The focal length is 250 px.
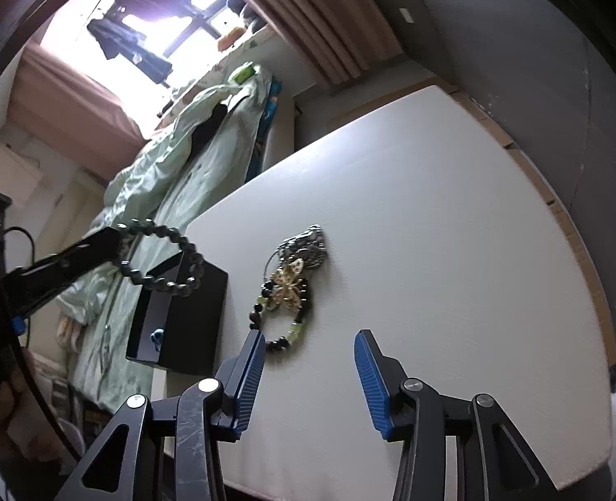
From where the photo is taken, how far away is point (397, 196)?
182 millimetres

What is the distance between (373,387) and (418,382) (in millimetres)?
16

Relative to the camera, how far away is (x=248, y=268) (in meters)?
0.248

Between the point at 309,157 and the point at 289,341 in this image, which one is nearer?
the point at 289,341

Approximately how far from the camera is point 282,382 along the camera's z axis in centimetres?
16.0

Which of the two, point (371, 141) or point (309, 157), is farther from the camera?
point (309, 157)

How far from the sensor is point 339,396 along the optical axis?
0.133 meters

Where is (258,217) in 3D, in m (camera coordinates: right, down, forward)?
(-0.055, -0.038, 0.283)

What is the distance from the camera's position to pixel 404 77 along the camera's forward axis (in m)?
1.097

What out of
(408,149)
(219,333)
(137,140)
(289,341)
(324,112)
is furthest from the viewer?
(137,140)

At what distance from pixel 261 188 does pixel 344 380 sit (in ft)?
0.817

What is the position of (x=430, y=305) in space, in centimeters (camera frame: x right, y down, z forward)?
(7.0, 3.0, 13.0)

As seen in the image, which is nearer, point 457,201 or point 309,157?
point 457,201

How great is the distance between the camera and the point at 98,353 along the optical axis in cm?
52.7

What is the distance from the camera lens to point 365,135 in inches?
9.62

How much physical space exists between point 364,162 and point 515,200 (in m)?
0.139

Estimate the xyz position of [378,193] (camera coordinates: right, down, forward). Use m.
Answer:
(0.056, -0.046, 0.195)

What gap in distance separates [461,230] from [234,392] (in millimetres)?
150

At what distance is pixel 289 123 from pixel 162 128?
1.195m

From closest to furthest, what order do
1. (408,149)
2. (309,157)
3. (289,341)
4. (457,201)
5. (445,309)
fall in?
(445,309)
(457,201)
(289,341)
(408,149)
(309,157)

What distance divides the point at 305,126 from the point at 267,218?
129.6cm

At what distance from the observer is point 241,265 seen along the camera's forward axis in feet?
0.848

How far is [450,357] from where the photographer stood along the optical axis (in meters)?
0.108
